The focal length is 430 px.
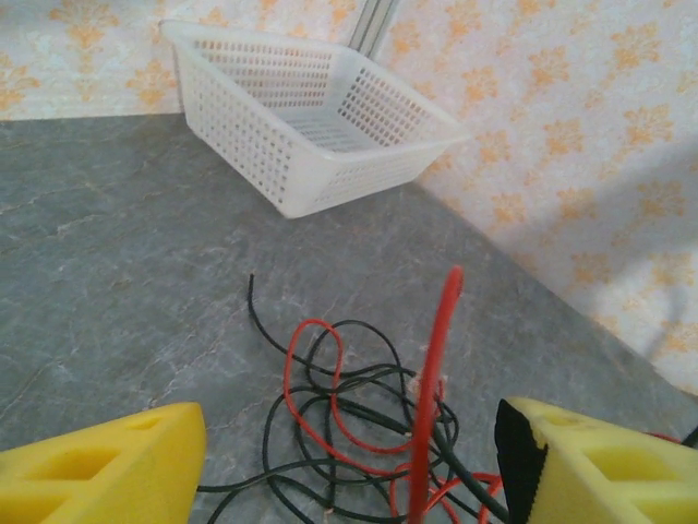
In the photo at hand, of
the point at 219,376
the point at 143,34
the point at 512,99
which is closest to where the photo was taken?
the point at 219,376

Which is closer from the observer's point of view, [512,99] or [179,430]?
[179,430]

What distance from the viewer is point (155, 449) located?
0.074 meters

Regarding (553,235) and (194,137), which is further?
(553,235)

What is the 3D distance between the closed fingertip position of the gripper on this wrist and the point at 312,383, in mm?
225

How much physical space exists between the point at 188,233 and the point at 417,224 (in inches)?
11.86

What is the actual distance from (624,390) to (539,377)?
0.130m

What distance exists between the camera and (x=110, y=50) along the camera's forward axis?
0.426 meters

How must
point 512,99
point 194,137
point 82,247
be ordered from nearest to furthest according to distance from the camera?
point 82,247 < point 194,137 < point 512,99

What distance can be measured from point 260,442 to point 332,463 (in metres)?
0.048

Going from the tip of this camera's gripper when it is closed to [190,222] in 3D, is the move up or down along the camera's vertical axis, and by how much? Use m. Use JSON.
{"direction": "up", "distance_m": 0.072}

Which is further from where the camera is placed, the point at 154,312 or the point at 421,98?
the point at 421,98

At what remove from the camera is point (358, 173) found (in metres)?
0.443

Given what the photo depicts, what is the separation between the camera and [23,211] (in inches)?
12.88

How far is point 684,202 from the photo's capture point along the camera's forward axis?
0.523 metres

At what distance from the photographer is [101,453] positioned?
0.072 metres

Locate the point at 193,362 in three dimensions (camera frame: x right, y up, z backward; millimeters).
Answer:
(-103, -68, -293)

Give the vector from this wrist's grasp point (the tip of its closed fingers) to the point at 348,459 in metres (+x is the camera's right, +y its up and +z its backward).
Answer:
(0.002, -0.092, -0.182)

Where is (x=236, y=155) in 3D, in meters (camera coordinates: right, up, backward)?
(-0.115, 0.115, -0.457)

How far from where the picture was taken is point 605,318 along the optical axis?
2.019ft

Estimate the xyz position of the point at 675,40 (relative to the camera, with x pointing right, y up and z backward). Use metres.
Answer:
(0.377, 0.252, -0.485)

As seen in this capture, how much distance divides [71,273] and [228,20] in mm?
360

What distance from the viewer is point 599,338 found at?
0.544 m

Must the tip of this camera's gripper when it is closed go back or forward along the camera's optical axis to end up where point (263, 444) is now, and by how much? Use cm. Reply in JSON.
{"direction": "forward", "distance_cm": 16.8}

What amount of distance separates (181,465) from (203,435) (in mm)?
11

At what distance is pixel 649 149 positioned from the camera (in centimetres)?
52.7

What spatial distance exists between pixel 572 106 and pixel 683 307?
30.1 centimetres
